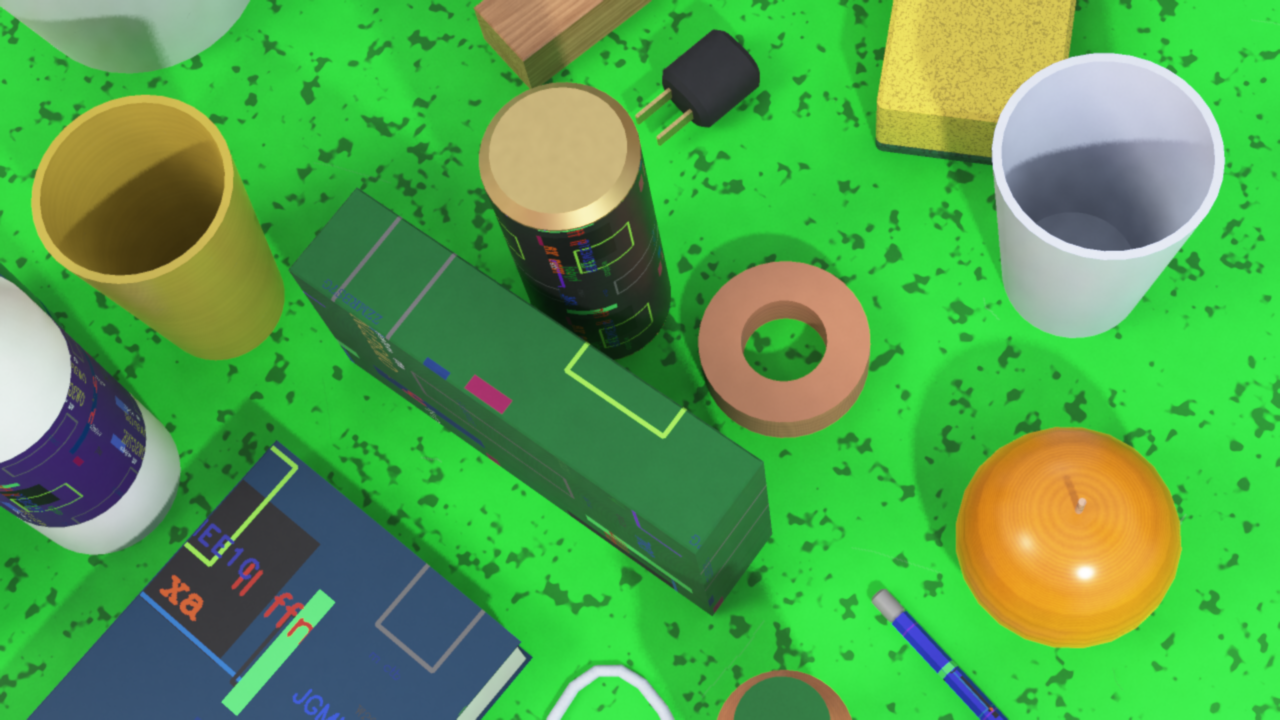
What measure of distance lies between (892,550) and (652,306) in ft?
0.410

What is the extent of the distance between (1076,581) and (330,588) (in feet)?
0.853

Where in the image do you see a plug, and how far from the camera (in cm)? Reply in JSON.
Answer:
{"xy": [705, 82], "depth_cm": 76.2}

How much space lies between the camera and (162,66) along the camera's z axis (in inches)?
31.97

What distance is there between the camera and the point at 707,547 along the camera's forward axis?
63.7 cm

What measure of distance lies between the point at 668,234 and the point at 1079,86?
0.174 meters

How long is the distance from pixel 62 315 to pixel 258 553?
0.145 metres

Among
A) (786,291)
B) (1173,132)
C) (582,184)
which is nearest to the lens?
(582,184)

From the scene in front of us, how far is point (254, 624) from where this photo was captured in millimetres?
700

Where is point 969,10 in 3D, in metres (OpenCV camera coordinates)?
(0.125, -0.132, 0.744)

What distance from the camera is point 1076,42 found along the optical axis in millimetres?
779

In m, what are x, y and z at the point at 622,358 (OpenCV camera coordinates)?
(-0.007, -0.001, 0.752)

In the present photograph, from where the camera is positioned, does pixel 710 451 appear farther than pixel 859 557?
No

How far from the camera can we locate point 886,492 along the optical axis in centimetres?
72.5

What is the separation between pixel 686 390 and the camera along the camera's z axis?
2.445ft

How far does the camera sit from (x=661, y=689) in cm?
70.8

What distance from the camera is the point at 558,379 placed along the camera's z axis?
651 mm

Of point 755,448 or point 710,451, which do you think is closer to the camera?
point 710,451
